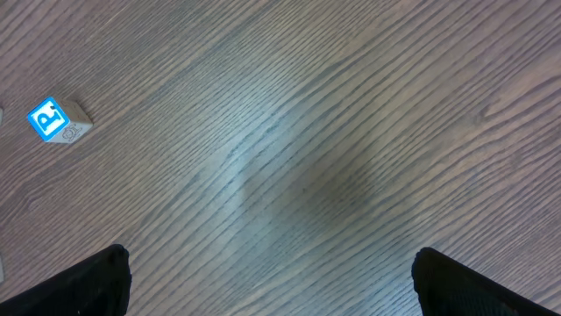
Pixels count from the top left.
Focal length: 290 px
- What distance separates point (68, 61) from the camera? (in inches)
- 10.9 inches.
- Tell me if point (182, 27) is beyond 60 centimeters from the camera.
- No.
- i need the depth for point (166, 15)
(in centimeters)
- 27.1 centimeters.
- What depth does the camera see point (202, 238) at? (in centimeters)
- 27.4 centimeters.
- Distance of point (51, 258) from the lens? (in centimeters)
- 28.2 centimeters.
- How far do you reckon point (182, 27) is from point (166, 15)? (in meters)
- 0.020 meters.
